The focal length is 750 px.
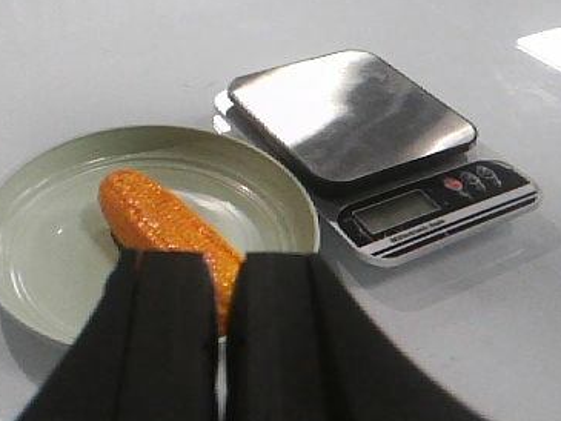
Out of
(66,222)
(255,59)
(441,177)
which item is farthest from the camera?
(255,59)

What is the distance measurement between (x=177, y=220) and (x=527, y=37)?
1.521ft

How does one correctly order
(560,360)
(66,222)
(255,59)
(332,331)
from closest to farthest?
(332,331) → (560,360) → (66,222) → (255,59)

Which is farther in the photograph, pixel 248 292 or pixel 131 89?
pixel 131 89

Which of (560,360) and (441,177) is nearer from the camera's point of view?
(560,360)

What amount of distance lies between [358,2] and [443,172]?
1.064 ft

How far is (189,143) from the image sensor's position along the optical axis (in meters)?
0.516

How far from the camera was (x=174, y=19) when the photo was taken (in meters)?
0.711

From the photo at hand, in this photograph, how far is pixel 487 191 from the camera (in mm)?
502

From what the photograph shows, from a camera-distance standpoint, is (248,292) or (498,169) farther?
(498,169)

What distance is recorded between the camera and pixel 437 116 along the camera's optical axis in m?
0.541

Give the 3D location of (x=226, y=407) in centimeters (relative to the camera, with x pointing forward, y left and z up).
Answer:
(9.2, 0.6, -2.3)

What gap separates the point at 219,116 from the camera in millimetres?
561

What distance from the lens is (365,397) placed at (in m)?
0.081

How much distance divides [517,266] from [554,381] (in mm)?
85

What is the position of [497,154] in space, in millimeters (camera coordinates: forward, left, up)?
(576, -161, 43)

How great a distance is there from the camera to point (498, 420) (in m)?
0.402

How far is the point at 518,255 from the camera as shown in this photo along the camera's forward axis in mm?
495

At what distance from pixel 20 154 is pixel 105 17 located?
0.228 metres

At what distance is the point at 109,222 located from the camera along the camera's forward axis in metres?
0.439

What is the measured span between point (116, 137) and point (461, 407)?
1.487 feet

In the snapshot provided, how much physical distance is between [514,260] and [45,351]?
0.287m

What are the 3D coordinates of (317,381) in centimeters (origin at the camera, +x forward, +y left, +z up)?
(9.0, -0.4, -2.0)
